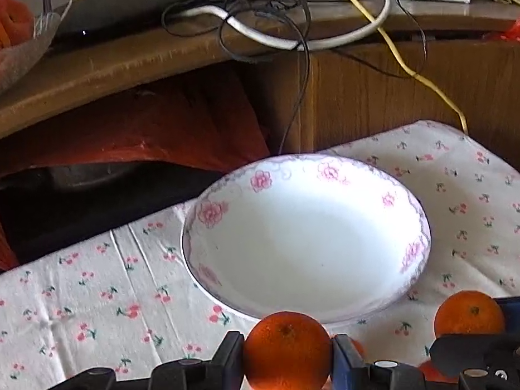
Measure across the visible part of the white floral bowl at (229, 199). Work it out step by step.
Real span ≈ 18.2 cm
Opposite edges: (183, 227), (430, 247)
Span in the image = √((430 − 183)² + (247 − 227)²) = 248 px
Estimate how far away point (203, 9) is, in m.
0.360
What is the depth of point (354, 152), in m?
0.409
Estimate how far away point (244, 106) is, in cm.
52.1
